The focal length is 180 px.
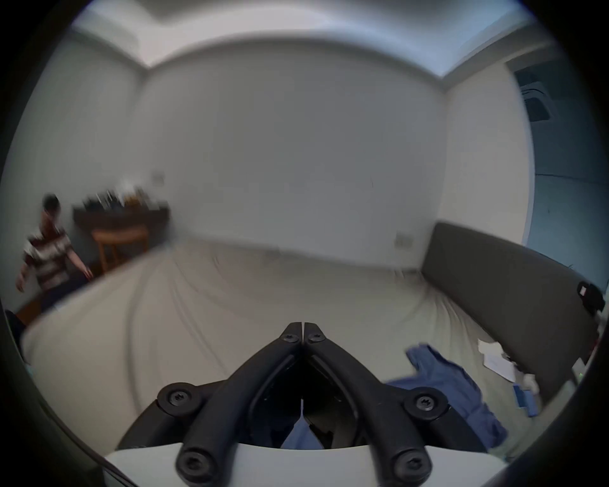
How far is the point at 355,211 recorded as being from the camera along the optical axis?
126.4 cm

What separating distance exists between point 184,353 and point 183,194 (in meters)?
1.319

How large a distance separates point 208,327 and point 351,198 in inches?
45.38

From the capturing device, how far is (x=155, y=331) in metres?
0.387

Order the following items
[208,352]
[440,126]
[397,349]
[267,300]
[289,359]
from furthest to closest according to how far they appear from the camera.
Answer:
[440,126] > [267,300] > [397,349] > [208,352] > [289,359]

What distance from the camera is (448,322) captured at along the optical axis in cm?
66.4

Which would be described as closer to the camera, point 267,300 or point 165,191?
point 267,300

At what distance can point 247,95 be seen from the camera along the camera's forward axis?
3.444 ft

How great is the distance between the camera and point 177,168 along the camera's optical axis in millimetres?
1185

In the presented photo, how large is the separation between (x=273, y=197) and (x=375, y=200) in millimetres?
744

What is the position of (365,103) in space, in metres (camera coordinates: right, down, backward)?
(0.465, -1.078, -1.053)

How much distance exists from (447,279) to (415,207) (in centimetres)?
60.5

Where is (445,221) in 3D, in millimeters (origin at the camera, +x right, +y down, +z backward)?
(1140, -189, -1167)

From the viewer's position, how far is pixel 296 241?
1327 millimetres

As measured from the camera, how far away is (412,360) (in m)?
0.455

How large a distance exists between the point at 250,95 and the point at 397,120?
1.170 meters

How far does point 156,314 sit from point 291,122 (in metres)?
1.365

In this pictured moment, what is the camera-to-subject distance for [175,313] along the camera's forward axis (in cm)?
49.2

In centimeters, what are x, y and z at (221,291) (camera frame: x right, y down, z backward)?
(-35.2, 20.0, -69.6)

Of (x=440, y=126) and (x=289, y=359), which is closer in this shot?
(x=289, y=359)

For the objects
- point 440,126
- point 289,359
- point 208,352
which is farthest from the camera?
point 440,126

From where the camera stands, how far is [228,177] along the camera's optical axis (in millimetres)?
1210

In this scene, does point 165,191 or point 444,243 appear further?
point 165,191
